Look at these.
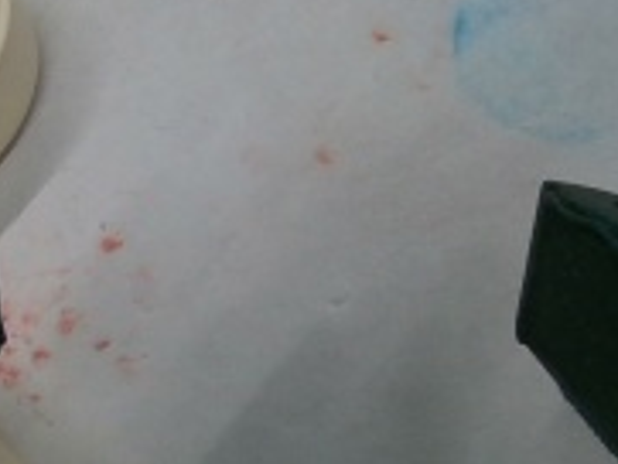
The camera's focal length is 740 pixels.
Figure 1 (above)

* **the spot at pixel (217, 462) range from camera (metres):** 0.123
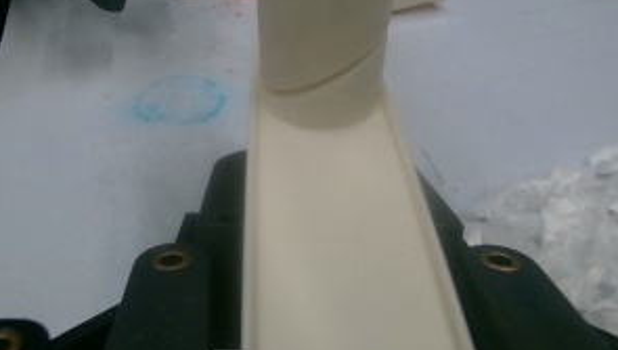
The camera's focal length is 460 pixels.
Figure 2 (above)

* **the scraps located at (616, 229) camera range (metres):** 0.189
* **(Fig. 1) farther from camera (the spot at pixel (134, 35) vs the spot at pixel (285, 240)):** spot at pixel (134, 35)
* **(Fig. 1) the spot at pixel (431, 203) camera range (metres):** 0.137
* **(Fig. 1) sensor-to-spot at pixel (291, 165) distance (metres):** 0.146
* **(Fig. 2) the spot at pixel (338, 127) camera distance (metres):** 0.100
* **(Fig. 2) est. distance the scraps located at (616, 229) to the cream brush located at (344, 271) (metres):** 0.162
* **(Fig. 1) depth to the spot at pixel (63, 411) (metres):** 0.131
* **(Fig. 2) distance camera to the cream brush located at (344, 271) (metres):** 0.075
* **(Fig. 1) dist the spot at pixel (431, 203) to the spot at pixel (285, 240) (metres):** 0.027
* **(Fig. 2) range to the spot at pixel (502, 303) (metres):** 0.067
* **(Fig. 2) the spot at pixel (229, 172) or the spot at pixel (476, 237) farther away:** spot at pixel (476, 237)
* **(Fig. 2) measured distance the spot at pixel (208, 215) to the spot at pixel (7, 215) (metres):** 0.147
